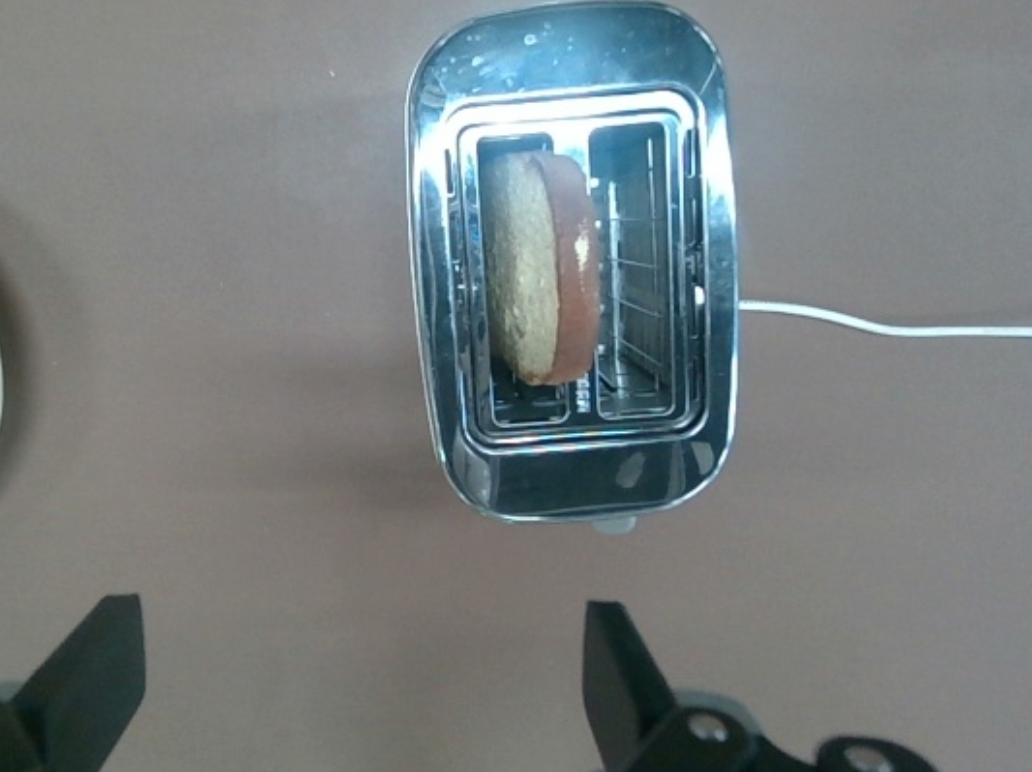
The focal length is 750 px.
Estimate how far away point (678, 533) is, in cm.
56.8
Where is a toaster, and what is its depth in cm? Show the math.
Position in the image: (436, 266)
Endpoints: (512, 12), (735, 426)
Size in pixels = sqrt((735 - 512)**2 + (426 - 12)**2) = 470 px
True size ~ 22.6 cm
Distance = focal length * true size / size in pixels = 750 * 22.6 / 470 = 36.1 cm
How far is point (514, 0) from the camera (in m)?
0.510
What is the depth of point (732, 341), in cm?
36.1
